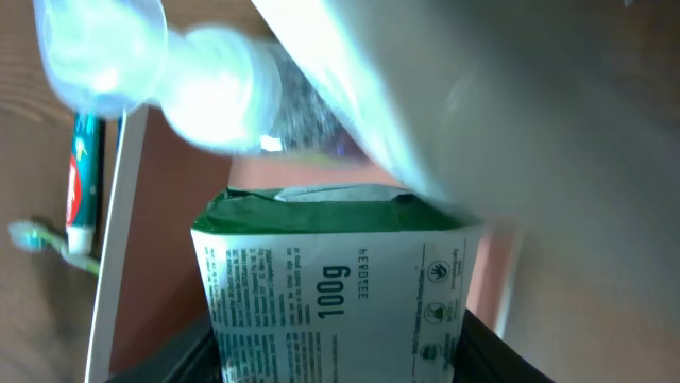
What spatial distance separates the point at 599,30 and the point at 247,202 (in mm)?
213

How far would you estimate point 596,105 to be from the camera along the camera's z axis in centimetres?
18.2

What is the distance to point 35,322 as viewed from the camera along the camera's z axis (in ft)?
1.133

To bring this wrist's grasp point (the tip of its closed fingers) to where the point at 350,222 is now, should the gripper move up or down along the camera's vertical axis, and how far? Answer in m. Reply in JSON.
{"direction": "up", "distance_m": 0.029}

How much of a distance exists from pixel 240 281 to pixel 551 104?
0.646ft

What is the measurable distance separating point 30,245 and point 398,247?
426 millimetres

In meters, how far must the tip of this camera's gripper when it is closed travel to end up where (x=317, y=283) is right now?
0.037

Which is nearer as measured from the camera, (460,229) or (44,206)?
(460,229)

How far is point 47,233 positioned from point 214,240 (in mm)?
379

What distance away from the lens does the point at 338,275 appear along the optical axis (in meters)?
0.062

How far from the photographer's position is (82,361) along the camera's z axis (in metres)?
0.321

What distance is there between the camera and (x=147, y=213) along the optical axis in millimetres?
194

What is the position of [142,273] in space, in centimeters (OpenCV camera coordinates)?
(-11.2, 4.9, 19.8)

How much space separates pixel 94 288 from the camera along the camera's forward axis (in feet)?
1.035

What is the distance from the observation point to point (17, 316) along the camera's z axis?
1.166ft

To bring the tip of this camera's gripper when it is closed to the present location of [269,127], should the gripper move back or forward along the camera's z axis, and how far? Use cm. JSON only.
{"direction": "forward", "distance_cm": 3.2}

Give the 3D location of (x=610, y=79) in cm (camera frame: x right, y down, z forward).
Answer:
(14.4, -5.8, 18.0)

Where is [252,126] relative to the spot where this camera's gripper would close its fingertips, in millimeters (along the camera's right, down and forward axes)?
(-29, -57, 26)

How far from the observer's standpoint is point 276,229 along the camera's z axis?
2.39 inches

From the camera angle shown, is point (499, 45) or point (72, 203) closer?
point (499, 45)

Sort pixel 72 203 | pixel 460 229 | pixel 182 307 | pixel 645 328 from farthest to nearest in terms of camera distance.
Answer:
pixel 72 203, pixel 182 307, pixel 645 328, pixel 460 229

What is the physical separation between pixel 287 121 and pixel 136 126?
0.323ft

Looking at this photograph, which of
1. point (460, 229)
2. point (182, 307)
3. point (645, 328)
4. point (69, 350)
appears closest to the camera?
point (460, 229)

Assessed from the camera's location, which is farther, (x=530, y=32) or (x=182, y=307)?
(x=182, y=307)

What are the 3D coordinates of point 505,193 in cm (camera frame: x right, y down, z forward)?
(9.6, 0.2, 19.6)

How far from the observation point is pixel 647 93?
17.4cm

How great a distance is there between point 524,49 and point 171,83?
188 mm
